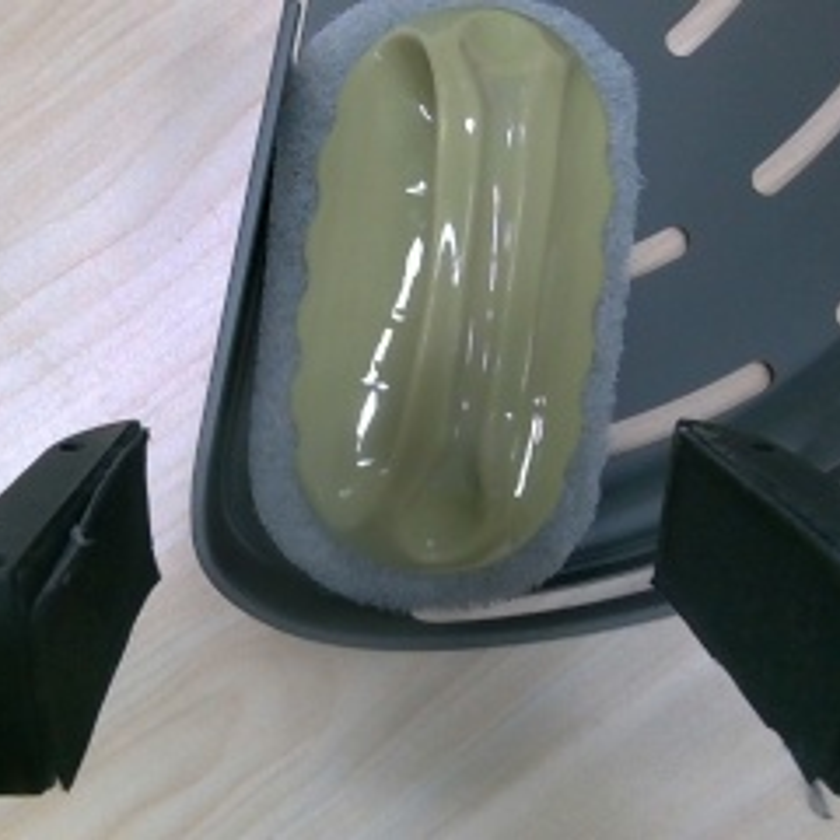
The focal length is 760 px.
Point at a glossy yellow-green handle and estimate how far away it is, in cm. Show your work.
Pixel: (467, 183)
Edge pixels: (308, 270), (592, 307)
Size in pixels = √((592 − 308)² + (307 − 270)²) = 286 px
Actual size ≈ 5.6 cm
Depth = focal length × actual size ÷ size in pixels = 760 × 5.6 ÷ 286 = 14.9 cm
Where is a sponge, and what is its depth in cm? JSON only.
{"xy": [407, 512], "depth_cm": 14.8}
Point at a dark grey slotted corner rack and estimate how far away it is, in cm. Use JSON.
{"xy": [740, 306], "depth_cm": 19.1}
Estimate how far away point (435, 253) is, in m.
0.138
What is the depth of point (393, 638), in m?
0.160
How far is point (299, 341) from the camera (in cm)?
15.4
